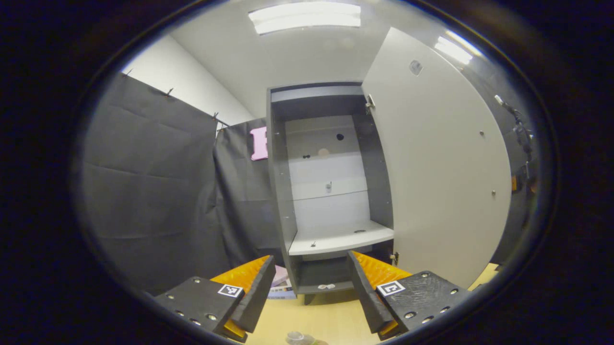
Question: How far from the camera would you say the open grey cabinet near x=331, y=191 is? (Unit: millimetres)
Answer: 575

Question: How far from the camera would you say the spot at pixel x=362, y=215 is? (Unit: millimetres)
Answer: 559

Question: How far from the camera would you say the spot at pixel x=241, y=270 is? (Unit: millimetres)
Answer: 93

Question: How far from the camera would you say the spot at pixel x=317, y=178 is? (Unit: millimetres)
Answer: 584

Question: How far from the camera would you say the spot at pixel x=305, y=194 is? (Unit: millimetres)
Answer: 575

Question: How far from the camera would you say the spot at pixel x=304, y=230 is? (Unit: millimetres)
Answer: 523

